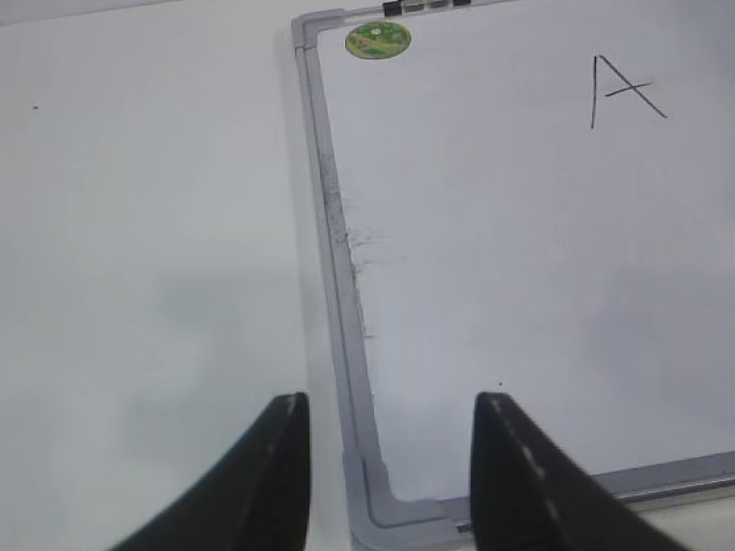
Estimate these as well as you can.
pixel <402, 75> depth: 517 millimetres
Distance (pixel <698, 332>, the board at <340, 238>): 216 millimetres
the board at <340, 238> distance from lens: 420 millimetres
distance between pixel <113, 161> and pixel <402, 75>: 233 millimetres
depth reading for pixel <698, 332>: 356 millimetres
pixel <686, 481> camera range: 305 millimetres
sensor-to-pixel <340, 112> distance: 496 millimetres
